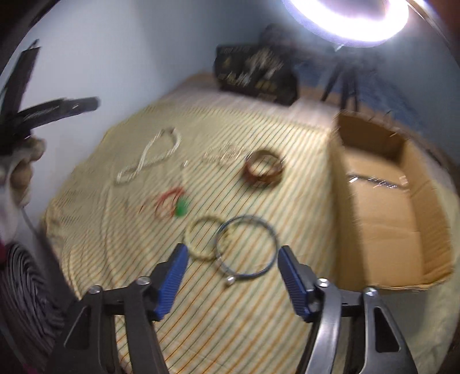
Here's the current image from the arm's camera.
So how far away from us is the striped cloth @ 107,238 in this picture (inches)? 8.5 in
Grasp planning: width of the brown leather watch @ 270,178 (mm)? 53 mm
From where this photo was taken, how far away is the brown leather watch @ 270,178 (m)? 0.222 m
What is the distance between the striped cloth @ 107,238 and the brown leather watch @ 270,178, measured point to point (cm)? 25.2 cm
